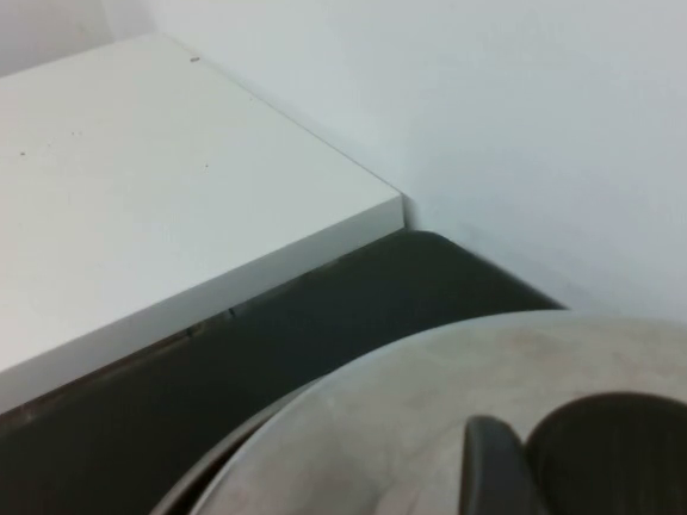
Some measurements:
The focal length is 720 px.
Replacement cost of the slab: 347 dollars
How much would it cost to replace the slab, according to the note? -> Replacing the slab would cost 347 dollars.
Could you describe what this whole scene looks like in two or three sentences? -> A thick white slab sits at the left against a pale wall, next to a dark flat surface. In the foreground is a large, pale, rounded object with a curved rim, partly cut off by the frame. Dark, blurry shapes stand in front of it at the bottom right.
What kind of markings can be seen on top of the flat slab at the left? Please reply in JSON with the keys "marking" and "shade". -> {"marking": "a few small specks", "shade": "dark"}
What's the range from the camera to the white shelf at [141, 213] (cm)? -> 63.8 centimetres
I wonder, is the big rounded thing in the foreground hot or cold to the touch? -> Can't tell from a photo.
